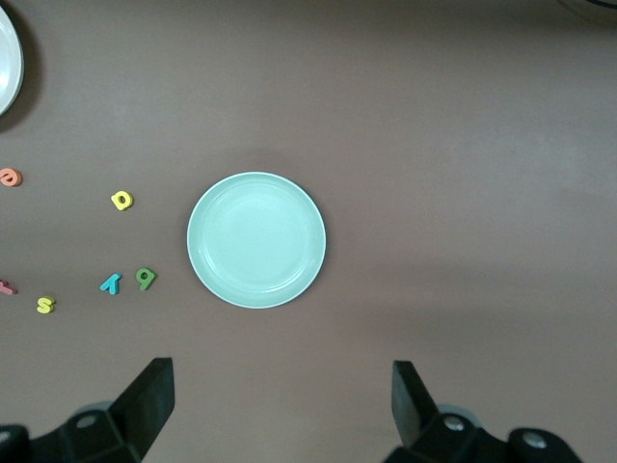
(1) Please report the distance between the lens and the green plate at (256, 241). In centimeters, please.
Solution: I'd estimate 55.7 centimeters.
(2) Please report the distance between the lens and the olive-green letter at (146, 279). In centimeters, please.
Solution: I'd estimate 56.4 centimeters.
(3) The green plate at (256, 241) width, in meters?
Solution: Looks like 0.199 meters.
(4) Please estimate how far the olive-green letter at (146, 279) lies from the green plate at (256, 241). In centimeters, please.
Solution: approx 17.9 centimeters
